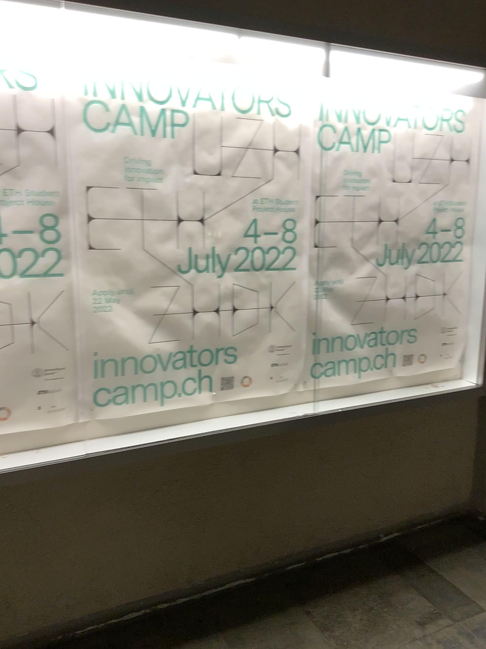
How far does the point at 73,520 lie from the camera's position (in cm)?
198

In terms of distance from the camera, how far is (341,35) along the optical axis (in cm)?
202

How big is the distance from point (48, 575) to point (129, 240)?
125 cm

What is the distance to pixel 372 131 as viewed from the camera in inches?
86.7

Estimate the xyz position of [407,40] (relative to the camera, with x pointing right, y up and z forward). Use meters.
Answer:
(0.68, 1.14, 2.22)

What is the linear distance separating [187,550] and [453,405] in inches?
58.3

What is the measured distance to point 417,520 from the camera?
2742 millimetres

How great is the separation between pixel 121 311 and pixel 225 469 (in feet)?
2.64

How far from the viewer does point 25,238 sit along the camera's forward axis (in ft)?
5.67

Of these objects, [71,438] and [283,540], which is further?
[283,540]

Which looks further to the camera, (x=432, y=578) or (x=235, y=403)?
(x=432, y=578)

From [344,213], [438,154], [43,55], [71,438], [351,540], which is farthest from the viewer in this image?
[351,540]

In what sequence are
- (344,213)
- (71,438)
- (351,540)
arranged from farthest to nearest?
(351,540) > (344,213) > (71,438)

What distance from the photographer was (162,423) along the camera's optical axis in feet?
6.70

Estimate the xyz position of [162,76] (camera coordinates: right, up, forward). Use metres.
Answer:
(-0.27, 0.80, 1.81)

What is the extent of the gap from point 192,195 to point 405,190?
0.97m

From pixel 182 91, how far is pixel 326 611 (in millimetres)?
2060

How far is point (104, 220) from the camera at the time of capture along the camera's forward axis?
1.81m

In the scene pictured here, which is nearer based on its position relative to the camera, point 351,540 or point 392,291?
point 392,291

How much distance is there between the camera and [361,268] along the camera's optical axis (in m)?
2.30

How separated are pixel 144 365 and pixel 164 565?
851mm

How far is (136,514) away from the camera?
6.83 ft

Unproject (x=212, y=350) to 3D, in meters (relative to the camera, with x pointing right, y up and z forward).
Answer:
(-0.11, -0.12, 2.07)
